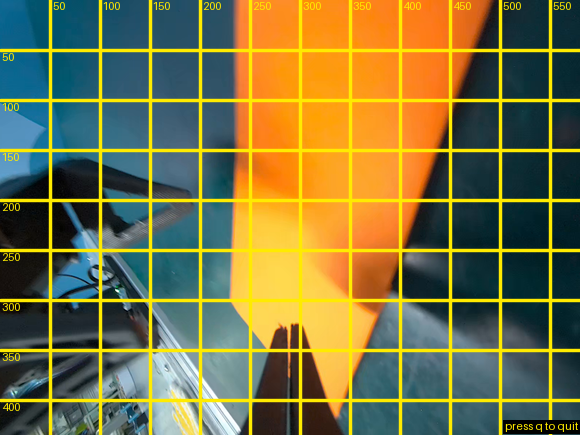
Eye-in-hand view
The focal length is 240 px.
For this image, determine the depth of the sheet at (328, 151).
~0.103 meters.
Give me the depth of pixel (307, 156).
~0.110 meters.
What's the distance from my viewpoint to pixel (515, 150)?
~0.068 meters.
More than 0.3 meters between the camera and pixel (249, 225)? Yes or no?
No.
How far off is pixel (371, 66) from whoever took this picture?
~0.083 meters.
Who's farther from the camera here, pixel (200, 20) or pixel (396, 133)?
Pixel (200, 20).
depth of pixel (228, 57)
~0.122 meters.
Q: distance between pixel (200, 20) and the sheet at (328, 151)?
~0.103 meters.
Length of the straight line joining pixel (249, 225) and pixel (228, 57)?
~0.088 meters.
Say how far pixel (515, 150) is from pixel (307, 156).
~0.069 meters.
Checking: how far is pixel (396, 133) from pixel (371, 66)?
~0.024 meters.
